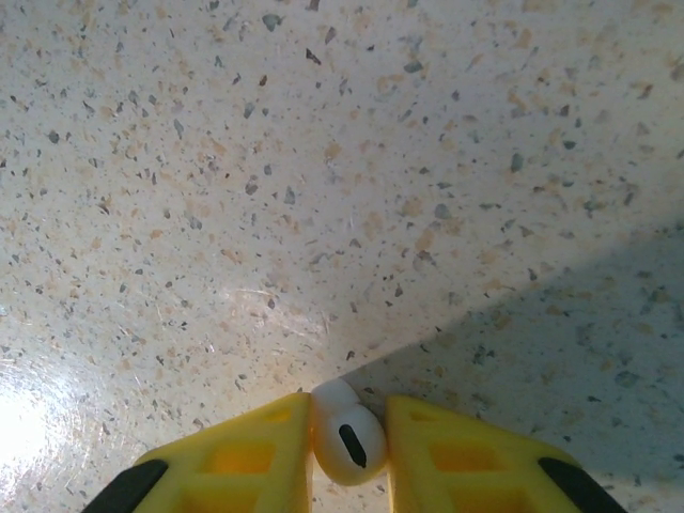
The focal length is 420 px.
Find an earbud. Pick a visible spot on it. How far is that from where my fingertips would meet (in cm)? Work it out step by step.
Where the fingertips would meet: at (349, 416), depth ≈ 9.3 cm
Earbud: at (350, 446), depth ≈ 8.7 cm
Forward = object depth - fingertip depth = 8.7 - 9.3 = -0.6 cm
Right of the fingertips ≈ 0.0 cm
Down from the fingertips ≈ 0.4 cm
Total distance = √(forward² + right² + down²) = √((-0.6)² + 0.0² + 0.4²) = 0.7 cm
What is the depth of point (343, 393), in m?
0.09
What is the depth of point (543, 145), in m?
0.07
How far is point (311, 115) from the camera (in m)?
0.09
